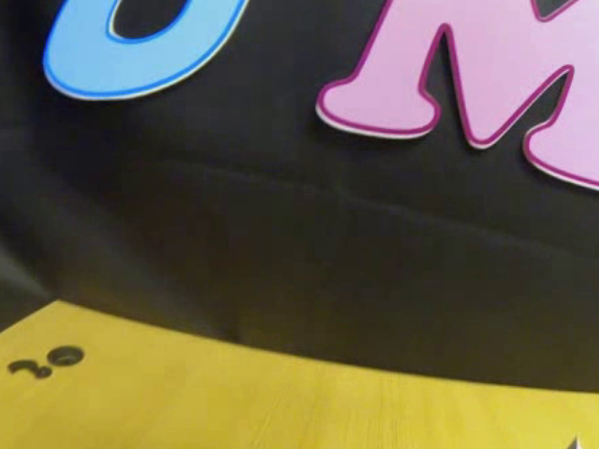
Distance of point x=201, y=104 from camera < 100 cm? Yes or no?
Yes.
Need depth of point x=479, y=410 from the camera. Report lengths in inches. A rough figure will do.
17 in.
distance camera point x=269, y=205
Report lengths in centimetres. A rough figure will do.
48 cm.
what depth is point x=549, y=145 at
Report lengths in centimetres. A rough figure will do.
39 cm.
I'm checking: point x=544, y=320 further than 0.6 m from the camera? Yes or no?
No.
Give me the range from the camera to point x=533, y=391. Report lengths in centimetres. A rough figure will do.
47 cm.
